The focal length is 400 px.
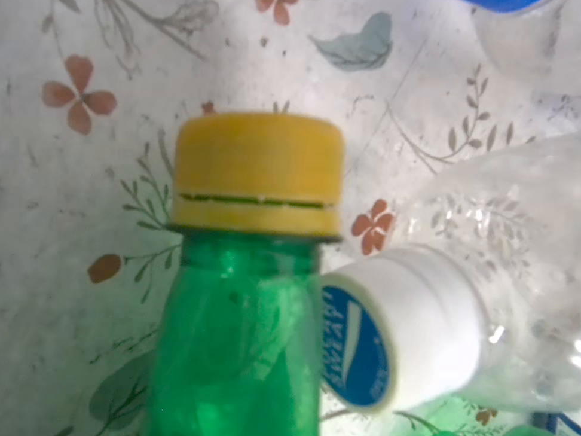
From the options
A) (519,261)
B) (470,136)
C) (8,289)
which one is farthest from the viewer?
(470,136)

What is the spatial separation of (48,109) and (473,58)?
13.1cm

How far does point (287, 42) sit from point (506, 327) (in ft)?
0.258

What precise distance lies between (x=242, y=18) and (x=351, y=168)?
0.050 metres

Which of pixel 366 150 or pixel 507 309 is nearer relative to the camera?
pixel 507 309

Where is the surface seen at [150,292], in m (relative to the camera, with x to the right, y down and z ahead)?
(-0.035, 0.017, 0.095)

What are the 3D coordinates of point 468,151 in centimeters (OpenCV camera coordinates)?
(5.6, -1.9, 15.7)

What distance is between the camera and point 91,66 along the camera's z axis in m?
0.083

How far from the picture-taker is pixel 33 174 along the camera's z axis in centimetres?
7.7

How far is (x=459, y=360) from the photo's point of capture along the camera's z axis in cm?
8.6

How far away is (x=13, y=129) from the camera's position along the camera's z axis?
0.244 feet

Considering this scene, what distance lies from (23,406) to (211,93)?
0.274 feet

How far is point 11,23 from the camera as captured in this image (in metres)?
0.073

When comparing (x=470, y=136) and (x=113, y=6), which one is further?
(x=470, y=136)

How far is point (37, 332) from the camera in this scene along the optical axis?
0.080 m

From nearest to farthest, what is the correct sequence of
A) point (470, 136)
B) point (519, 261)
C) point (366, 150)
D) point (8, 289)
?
point (8, 289) → point (519, 261) → point (366, 150) → point (470, 136)

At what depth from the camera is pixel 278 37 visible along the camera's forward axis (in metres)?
0.109

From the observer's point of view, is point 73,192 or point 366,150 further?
point 366,150

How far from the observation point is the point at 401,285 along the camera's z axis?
3.31 inches

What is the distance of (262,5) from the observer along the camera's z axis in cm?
10.6

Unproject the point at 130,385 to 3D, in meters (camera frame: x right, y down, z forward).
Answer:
(-0.041, 0.040, 0.094)

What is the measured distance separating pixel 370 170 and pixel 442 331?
0.060 m

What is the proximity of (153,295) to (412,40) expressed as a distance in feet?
0.335
